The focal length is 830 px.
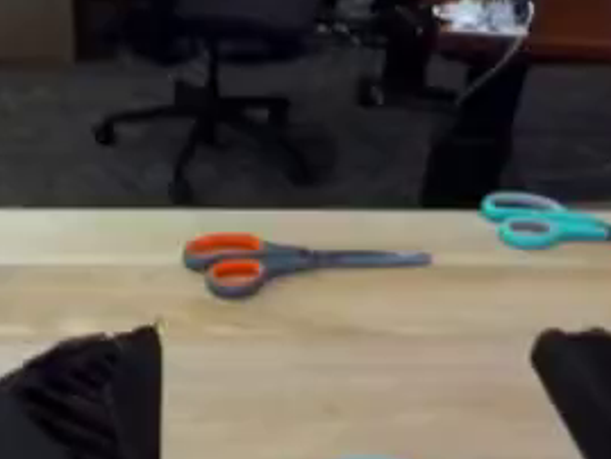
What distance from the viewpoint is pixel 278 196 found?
99.32 inches

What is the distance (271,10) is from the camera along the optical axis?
2.344 metres

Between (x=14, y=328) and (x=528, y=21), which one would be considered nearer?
(x=14, y=328)

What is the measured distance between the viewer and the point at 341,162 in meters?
2.745

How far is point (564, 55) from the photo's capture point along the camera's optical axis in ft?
5.201

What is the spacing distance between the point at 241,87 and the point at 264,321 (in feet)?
8.536

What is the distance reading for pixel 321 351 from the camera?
620mm

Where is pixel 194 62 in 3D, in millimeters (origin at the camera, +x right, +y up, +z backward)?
(-449, 667, -3334)

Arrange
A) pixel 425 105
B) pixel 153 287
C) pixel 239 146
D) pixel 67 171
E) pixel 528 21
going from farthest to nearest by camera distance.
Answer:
pixel 425 105
pixel 239 146
pixel 67 171
pixel 528 21
pixel 153 287

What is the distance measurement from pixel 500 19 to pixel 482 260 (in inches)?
36.77

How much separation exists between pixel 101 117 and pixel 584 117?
1.732 metres

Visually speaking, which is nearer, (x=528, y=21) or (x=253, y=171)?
(x=528, y=21)

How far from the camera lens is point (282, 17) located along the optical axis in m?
2.307

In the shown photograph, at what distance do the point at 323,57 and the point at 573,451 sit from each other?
9.964 feet

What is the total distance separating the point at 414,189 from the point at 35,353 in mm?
2136

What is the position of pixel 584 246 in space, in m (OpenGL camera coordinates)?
(0.242, -0.017, -0.786)

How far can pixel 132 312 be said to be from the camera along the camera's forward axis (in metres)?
0.628

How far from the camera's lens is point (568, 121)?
3.167 meters

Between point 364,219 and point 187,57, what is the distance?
175.2 cm

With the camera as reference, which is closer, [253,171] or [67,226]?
[67,226]

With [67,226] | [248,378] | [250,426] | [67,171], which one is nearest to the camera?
[250,426]

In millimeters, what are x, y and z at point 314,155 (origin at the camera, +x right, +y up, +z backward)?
(23, 238, -2756)

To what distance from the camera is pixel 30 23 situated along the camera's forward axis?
309.6 centimetres
